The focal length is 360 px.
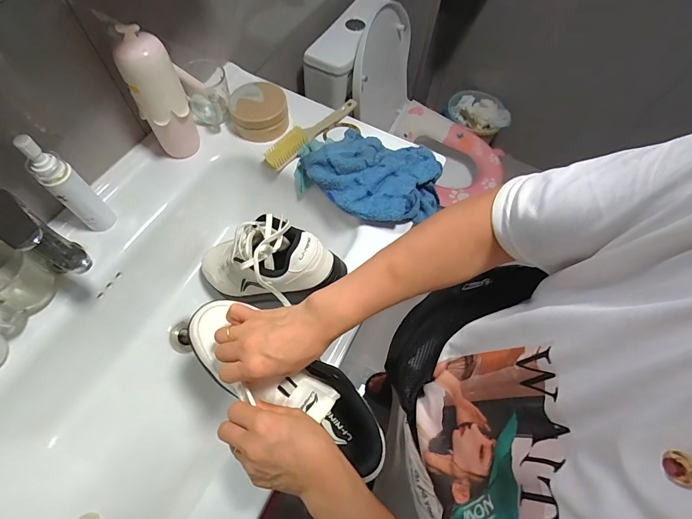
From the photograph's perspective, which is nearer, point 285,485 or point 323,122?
point 285,485

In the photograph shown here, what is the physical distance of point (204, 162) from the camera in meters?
0.663

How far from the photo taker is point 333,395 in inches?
15.80

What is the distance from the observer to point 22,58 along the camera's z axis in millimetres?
667

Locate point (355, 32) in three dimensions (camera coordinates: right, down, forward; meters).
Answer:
(0.027, -0.625, 0.989)

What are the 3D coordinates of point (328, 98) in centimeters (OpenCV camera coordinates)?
(-5.2, -47.1, 104.7)

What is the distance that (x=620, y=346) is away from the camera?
20.3 cm

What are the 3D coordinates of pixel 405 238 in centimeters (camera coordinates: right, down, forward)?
(5.7, -2.0, 34.6)

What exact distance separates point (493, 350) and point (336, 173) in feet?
1.279

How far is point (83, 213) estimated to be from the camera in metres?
0.528

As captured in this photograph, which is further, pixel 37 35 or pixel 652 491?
pixel 37 35

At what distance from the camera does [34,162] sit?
449 mm

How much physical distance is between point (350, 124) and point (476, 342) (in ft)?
1.696

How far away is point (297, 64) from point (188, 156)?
558 mm

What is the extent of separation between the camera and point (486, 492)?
0.900 ft

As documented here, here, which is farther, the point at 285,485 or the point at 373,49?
the point at 373,49

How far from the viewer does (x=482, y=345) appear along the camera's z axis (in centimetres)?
33.2

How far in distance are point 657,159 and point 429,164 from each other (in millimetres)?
401

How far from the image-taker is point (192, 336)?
431mm

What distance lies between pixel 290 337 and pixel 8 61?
805 mm

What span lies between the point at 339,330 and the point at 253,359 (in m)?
0.088

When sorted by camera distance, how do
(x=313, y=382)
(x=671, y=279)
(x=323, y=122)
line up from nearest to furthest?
(x=671, y=279) → (x=313, y=382) → (x=323, y=122)

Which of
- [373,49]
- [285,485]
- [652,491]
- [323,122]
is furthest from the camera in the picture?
[373,49]
